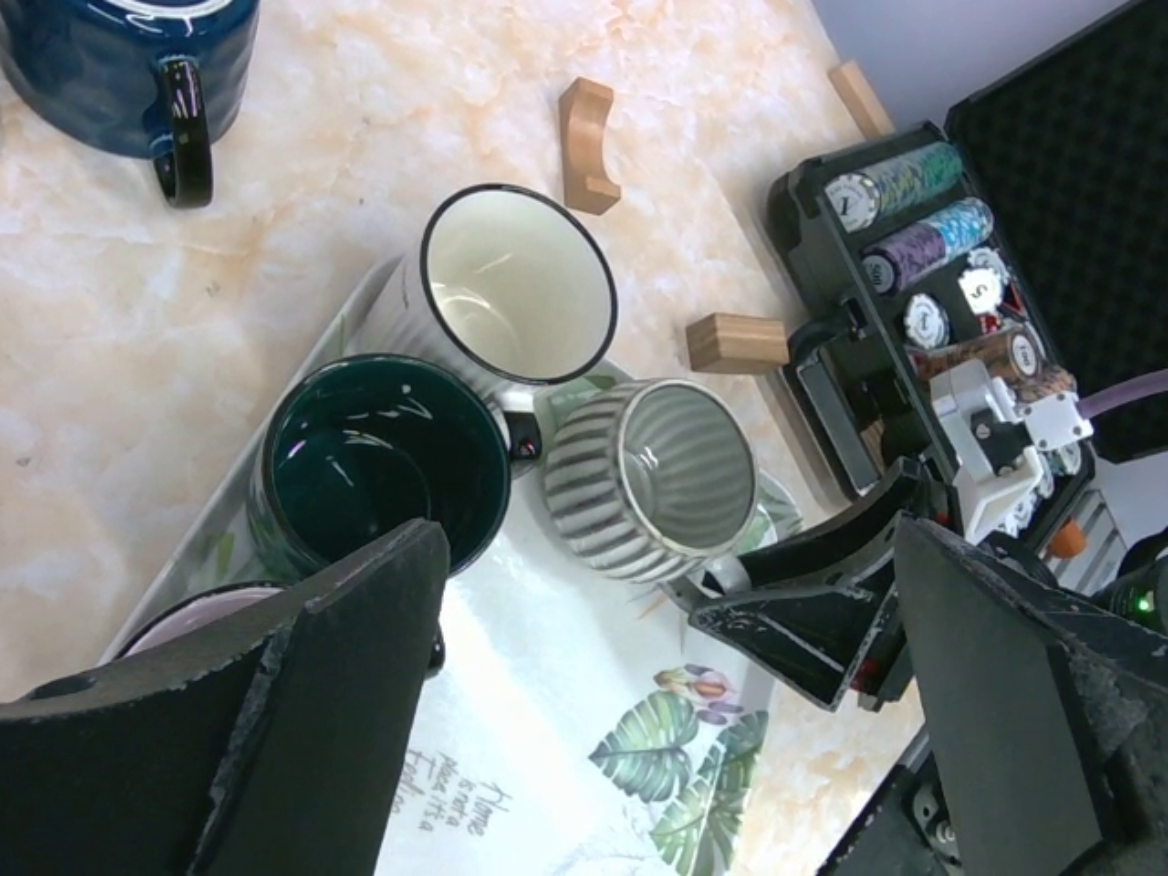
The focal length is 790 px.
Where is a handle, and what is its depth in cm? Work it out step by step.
Position in the image: (185, 168)
Edges: (176, 57), (185, 208)
Apparent span = sqrt((185 - 176)^2 + (208 - 57)^2) = 151 px
True span ≈ 6.0 cm
Depth = focal length * true span / apparent span = 790 * 6.0 / 151 = 31.4 cm
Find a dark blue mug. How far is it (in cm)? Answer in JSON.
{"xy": [125, 68], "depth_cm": 29.2}
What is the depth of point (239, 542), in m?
0.327
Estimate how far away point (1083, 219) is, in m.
0.622
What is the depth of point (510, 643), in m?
0.385
